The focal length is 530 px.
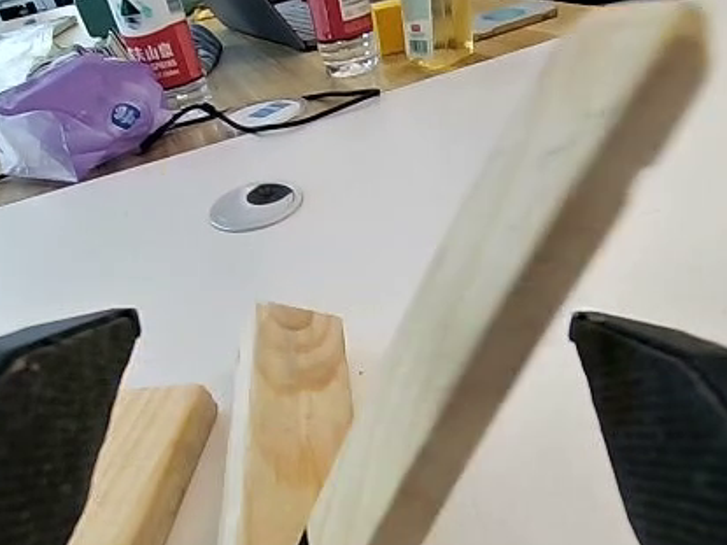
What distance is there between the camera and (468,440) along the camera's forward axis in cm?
7.8

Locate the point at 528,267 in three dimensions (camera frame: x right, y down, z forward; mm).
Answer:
(20, -1, 67)

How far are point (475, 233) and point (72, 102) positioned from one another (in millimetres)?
462

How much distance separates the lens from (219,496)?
0.171 metres

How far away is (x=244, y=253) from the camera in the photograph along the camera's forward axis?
0.287 meters

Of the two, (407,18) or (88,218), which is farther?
(407,18)

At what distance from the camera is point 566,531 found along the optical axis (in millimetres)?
147

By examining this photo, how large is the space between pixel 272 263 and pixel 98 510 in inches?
5.72

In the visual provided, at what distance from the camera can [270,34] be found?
2.510 feet

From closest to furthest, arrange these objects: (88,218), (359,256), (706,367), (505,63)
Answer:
(706,367) → (359,256) → (88,218) → (505,63)

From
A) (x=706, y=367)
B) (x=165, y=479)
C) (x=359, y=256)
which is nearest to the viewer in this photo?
(x=706, y=367)

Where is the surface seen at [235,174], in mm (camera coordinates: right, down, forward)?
(-91, -69, 371)

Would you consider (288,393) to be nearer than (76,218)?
Yes

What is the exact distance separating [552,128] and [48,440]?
0.250ft

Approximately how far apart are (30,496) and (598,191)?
77mm

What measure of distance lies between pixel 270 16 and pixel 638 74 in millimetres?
750

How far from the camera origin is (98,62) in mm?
463

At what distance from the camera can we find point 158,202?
0.356 metres

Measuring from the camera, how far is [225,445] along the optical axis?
18.6cm

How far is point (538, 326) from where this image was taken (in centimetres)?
7.1

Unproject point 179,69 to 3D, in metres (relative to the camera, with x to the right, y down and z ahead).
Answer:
(-0.178, -0.196, 0.509)

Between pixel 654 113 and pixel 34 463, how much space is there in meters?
0.082

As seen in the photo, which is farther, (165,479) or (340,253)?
(340,253)
